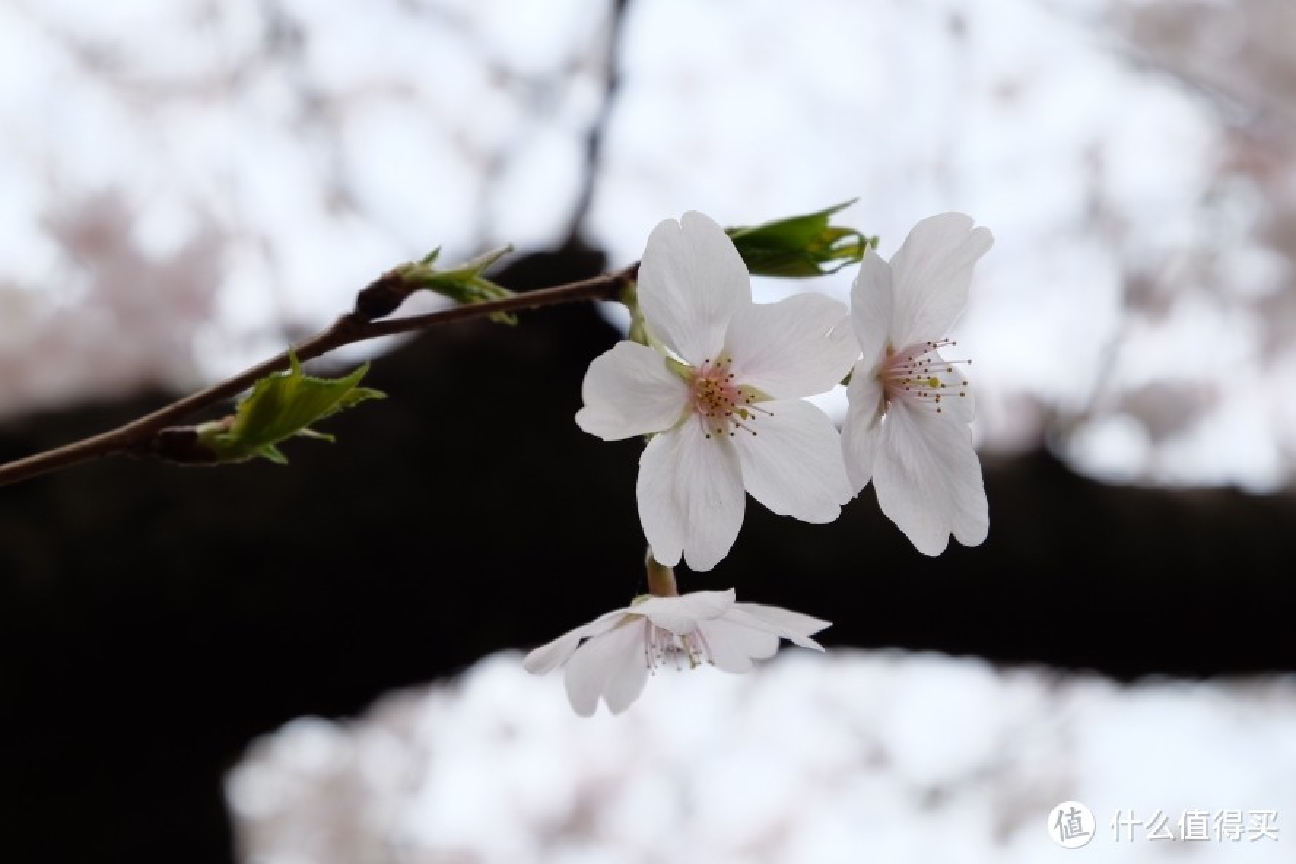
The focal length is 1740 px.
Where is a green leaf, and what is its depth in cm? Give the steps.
Location: (283, 413)
Edge pixels: (207, 445), (368, 369)
Apparent span = sqrt((368 - 207)^2 + (445 - 369)^2) = 178 px
Actual span: about 1.8 cm
Depth = focal length * actual span / apparent span = 1740 * 1.8 / 178 = 17.6 cm
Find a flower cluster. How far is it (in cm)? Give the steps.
Location: (771, 431)
Edge pixels: (569, 698), (955, 216)
Apparent span = sqrt((955 - 569)^2 + (698 - 216)^2) = 618 px
Actual span: about 6.4 cm
Depth = focal length * actual span / apparent span = 1740 * 6.4 / 618 = 18.0 cm
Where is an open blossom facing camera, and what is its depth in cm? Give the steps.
Location: (720, 396)
Edge pixels: (699, 215), (726, 553)
Apparent span = sqrt((726 - 699)^2 + (553 - 215)^2) = 339 px
Actual span: about 3.4 cm
Depth = focal length * actual span / apparent span = 1740 * 3.4 / 339 = 17.5 cm
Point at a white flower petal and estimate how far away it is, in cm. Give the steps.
Location: (691, 496)
Edge pixels: (685, 422), (695, 569)
Apparent span = sqrt((695 - 685)^2 + (569 - 422)^2) = 147 px
Actual span: about 1.5 cm
Depth = focal length * actual span / apparent span = 1740 * 1.5 / 147 = 17.8 cm
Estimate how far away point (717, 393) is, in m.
0.184
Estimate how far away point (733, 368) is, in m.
0.184
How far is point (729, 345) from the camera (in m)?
0.180
